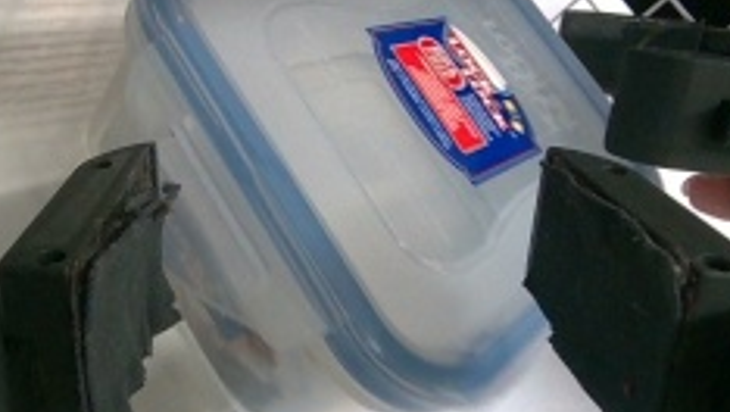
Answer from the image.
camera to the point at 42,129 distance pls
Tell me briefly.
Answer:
In camera coordinates, the point at 42,129 has a depth of 13.8 cm.
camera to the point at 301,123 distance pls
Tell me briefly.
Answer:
In camera coordinates, the point at 301,123 has a depth of 11.2 cm.
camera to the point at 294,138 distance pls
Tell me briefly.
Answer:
In camera coordinates, the point at 294,138 has a depth of 11.0 cm.
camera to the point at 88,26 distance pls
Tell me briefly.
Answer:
In camera coordinates, the point at 88,26 has a depth of 15.9 cm.
